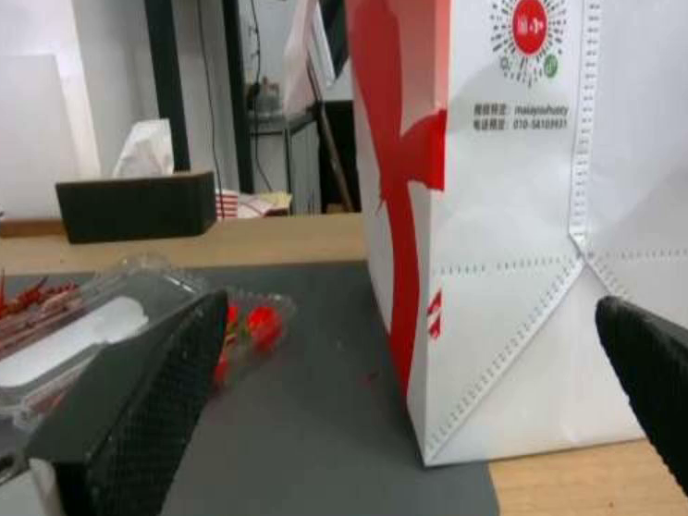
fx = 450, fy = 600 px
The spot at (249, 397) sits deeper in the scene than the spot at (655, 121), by 12.4cm.
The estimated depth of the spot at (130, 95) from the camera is 97.5cm.
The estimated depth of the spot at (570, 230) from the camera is 24.8cm.
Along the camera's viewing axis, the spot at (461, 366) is 25.9cm out.
